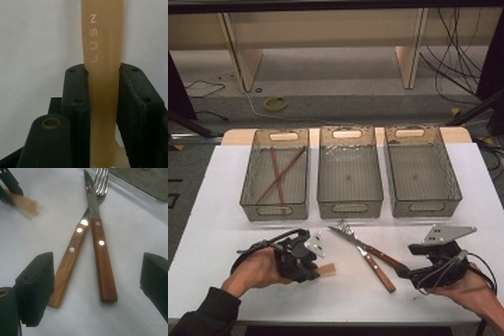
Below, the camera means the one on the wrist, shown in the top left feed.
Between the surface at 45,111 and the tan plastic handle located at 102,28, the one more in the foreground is the tan plastic handle located at 102,28.
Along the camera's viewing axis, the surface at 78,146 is 7.2cm out.
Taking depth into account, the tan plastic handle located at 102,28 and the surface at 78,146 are 4.3cm apart.
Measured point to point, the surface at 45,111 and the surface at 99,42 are 4.4cm apart.
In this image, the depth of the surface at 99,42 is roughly 8.9cm.
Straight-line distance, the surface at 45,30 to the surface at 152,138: 7.0cm.
